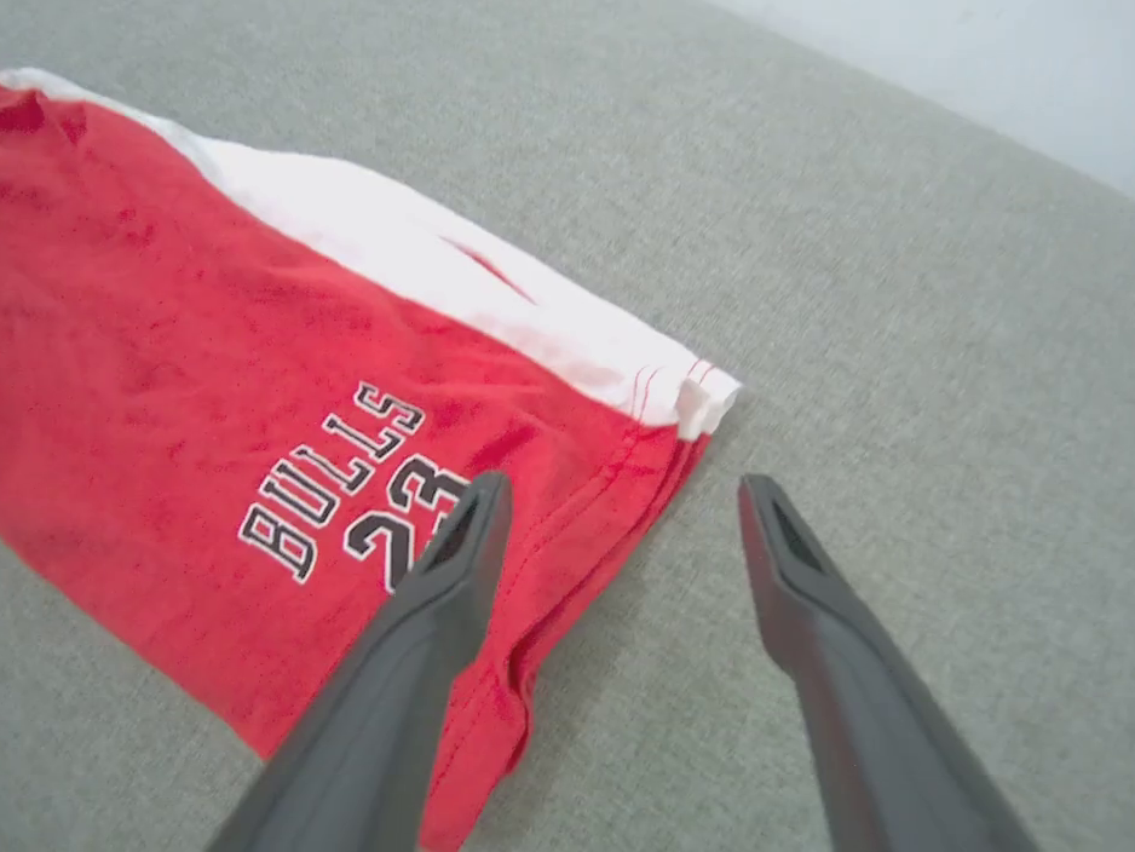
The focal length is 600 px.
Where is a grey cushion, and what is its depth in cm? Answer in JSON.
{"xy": [1071, 426], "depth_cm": 20.7}
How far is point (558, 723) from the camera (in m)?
0.161
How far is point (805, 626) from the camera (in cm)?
7.8
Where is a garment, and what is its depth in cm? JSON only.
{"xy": [211, 353], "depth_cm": 19.2}
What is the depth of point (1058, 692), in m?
0.164
